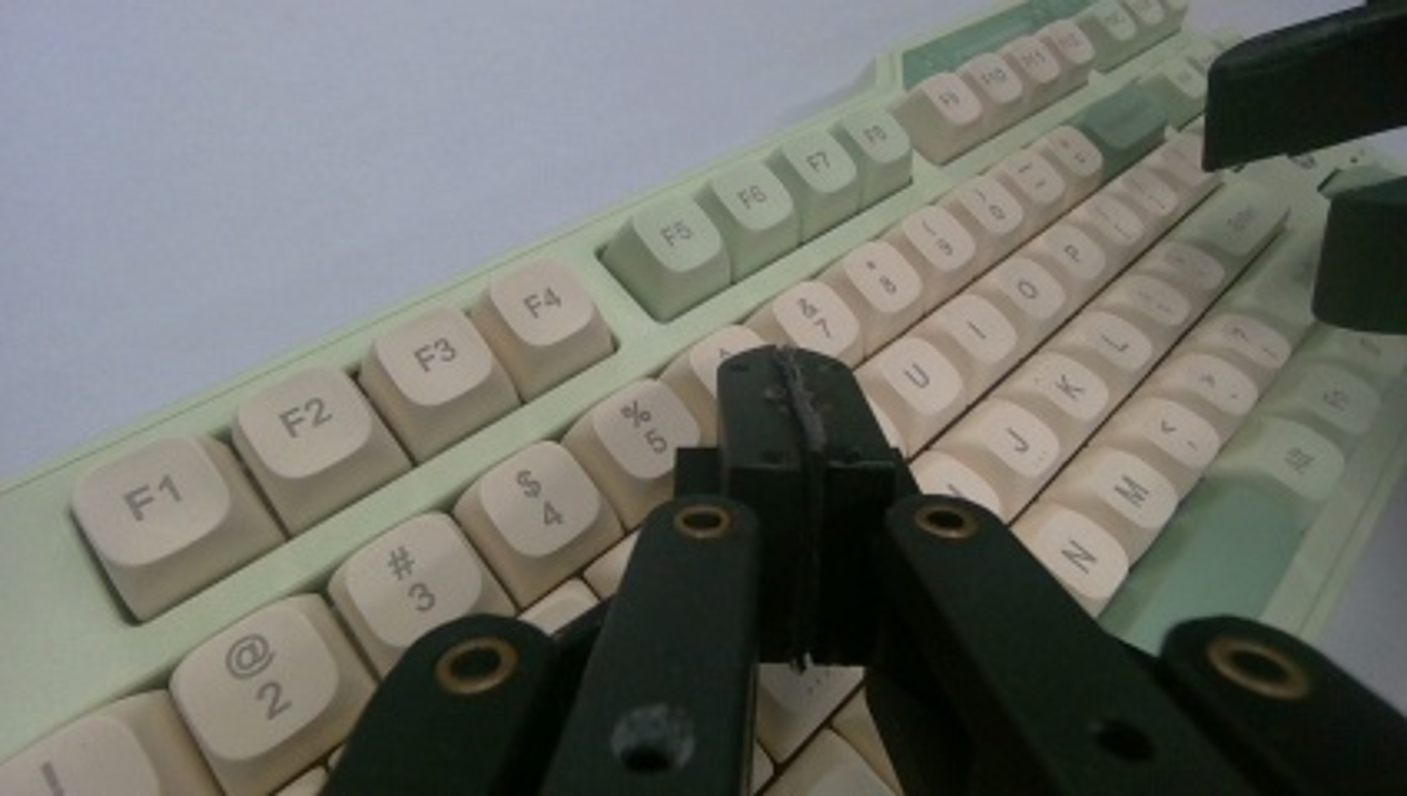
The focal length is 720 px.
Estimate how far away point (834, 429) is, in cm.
8.1
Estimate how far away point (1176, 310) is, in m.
0.151
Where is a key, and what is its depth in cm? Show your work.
Position in the image: (313, 442)
Edges: (277, 383), (350, 498)
Apparent span = sqrt((350 - 277)**2 + (498 - 383)**2) = 136 px
Physical span ~ 1.8 cm
Distance = focal length * physical span / apparent span = 720 * 1.8 / 136 = 9.5 cm
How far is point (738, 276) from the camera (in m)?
0.137
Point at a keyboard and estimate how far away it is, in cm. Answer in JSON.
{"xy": [980, 237], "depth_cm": 15.0}
